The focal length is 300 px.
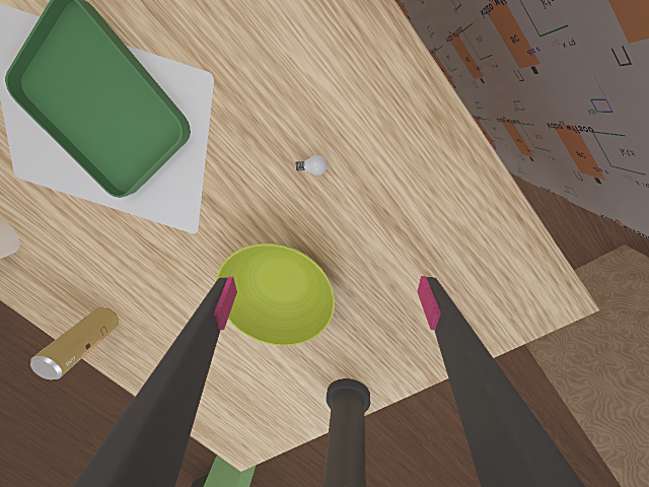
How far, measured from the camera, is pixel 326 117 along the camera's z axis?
39.6 cm

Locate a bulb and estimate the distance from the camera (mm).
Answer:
(312, 165), 399 mm

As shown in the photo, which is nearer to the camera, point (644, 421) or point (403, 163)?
point (403, 163)

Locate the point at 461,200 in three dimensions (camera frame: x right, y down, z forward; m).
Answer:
(0.195, -0.061, 0.421)

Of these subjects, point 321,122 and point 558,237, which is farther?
point 558,237

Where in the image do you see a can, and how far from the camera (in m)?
(74, 344), 0.511 m

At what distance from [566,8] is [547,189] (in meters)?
0.558

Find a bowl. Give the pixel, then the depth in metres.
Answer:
(278, 294), 0.524 metres

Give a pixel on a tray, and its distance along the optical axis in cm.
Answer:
(95, 97), 41.8 cm

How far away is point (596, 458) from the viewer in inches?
67.85

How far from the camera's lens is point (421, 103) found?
14.81 inches

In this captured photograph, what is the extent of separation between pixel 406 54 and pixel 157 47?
31.7 cm

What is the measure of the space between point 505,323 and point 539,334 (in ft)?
0.203

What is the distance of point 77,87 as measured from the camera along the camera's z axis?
1.361 feet

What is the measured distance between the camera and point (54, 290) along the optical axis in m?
0.590

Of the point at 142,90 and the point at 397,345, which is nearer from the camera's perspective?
the point at 142,90

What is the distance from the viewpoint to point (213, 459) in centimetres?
221.0

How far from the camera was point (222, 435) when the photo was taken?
73.0cm

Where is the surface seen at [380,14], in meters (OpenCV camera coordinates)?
(0.065, -0.265, 0.343)

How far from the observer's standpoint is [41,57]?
0.404 m

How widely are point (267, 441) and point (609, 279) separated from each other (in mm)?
1334
